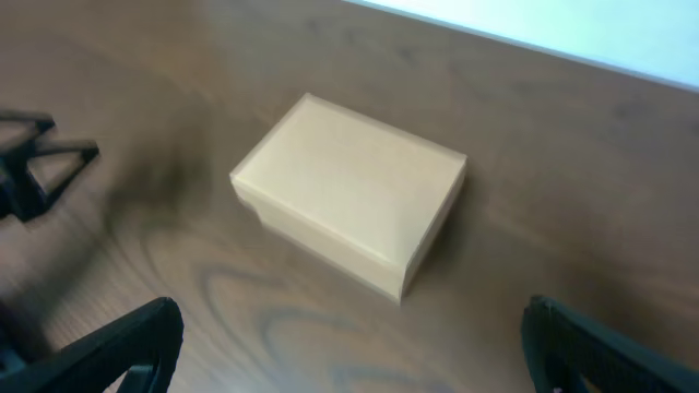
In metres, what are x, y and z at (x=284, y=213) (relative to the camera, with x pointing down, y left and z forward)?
(0.018, 0.058, 0.335)

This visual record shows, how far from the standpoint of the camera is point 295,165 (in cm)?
35.3

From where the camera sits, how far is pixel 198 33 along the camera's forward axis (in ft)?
2.23

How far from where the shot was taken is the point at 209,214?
0.45 meters

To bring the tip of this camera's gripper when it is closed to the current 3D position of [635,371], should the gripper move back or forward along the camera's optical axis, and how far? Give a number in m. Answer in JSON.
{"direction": "back", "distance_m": 0.036}

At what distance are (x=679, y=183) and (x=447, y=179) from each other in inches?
12.41

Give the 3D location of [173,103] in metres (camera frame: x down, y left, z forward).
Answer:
(-0.150, 0.283, 0.577)

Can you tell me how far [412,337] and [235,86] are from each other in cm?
46.8

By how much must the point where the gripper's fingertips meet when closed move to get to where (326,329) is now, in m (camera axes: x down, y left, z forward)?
(0.104, 0.021, 0.271)

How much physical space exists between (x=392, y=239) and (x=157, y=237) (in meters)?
0.31

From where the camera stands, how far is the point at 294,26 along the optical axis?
0.66 metres

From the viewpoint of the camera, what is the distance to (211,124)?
542 millimetres

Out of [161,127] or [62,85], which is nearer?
[161,127]

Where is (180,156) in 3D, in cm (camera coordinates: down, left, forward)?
(-5.5, 24.0, 51.3)

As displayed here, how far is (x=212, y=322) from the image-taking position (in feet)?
1.25

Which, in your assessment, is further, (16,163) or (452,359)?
(452,359)

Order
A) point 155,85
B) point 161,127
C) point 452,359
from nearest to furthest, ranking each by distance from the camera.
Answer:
point 452,359, point 161,127, point 155,85

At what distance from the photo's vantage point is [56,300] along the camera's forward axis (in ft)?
1.35

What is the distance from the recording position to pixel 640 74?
1.699 ft

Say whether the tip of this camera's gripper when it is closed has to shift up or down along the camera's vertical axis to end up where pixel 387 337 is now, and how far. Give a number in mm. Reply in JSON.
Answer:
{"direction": "down", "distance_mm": 109}

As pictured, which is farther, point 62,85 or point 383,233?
point 62,85

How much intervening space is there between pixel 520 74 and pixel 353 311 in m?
0.44

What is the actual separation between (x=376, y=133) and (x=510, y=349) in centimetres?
25.1

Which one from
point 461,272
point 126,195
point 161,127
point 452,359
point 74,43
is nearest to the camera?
point 452,359

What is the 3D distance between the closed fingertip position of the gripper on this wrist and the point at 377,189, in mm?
240

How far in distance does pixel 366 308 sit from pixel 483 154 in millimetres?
252

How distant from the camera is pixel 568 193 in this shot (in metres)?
0.42
